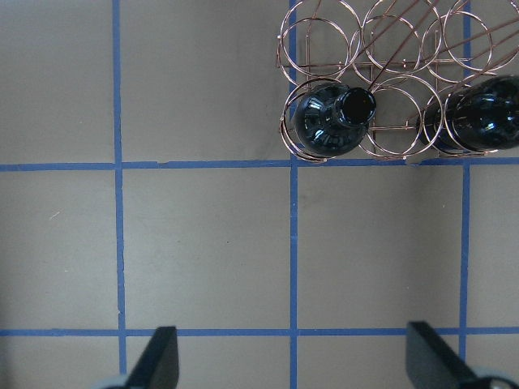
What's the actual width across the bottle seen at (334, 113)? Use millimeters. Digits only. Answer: 70
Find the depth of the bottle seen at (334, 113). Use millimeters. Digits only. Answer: 283
